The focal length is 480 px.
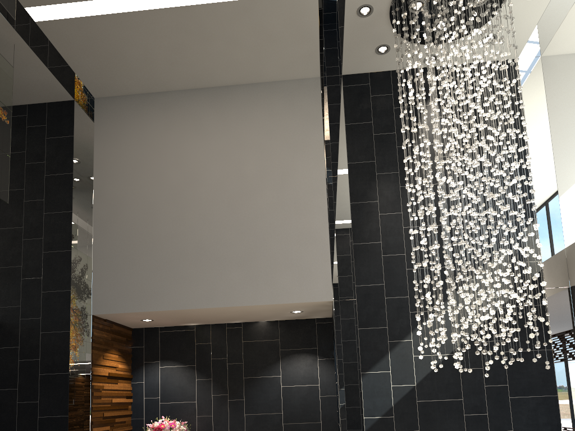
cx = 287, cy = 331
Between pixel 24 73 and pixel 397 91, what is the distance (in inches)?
194

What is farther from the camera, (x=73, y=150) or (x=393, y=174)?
(x=73, y=150)

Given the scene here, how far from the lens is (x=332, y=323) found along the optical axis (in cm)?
748

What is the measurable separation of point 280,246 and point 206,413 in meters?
2.86

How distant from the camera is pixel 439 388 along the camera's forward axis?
597 cm

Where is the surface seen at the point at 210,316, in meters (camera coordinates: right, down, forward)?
(-1.12, -0.22, 6.99)

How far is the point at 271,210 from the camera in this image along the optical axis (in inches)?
254

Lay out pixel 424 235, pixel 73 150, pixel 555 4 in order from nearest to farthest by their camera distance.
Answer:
pixel 424 235
pixel 555 4
pixel 73 150

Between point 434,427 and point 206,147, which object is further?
point 206,147

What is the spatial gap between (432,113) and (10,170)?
5.72 metres

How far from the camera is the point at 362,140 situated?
6.48 metres

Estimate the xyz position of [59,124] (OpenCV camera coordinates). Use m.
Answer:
(-3.24, -2.94, 6.88)

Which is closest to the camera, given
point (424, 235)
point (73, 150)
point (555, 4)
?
point (424, 235)

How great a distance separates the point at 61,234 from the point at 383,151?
14.8 ft

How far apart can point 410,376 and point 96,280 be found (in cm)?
431

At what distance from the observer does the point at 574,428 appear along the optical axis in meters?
5.77

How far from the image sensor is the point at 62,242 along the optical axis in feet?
21.8

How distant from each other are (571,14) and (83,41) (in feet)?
19.1

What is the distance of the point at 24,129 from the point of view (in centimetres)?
692

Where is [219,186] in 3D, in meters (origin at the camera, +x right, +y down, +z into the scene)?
(-0.92, -1.97, 6.56)

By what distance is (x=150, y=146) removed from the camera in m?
6.72

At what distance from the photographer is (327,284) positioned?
6.25m

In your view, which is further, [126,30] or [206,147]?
[206,147]
